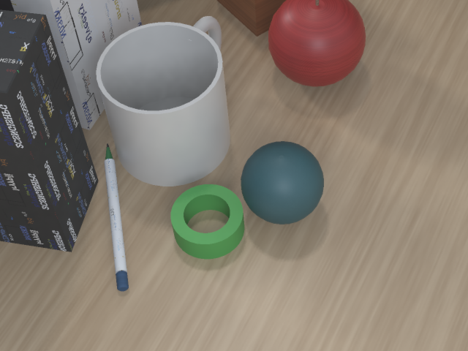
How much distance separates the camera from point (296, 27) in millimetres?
630

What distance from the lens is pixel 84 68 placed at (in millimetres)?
628

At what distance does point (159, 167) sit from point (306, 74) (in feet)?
0.431

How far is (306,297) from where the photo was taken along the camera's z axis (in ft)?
1.860

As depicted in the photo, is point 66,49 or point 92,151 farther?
point 92,151

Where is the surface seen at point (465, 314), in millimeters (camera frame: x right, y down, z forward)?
(148, 89, 553)

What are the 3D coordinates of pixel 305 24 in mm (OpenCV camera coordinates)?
(52, -110, 628)

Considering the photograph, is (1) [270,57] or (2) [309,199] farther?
(1) [270,57]

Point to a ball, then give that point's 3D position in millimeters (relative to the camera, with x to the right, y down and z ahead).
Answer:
[282,182], at (32, 5, 561)

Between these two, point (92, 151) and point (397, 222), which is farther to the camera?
point (92, 151)

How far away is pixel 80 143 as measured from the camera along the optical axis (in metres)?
0.589

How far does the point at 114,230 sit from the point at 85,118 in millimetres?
102

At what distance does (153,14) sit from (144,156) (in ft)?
0.605

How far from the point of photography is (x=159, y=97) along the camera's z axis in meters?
0.673

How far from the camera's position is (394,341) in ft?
1.787

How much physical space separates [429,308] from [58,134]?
263 millimetres

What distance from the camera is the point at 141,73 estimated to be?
646mm

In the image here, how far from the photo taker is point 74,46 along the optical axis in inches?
23.83
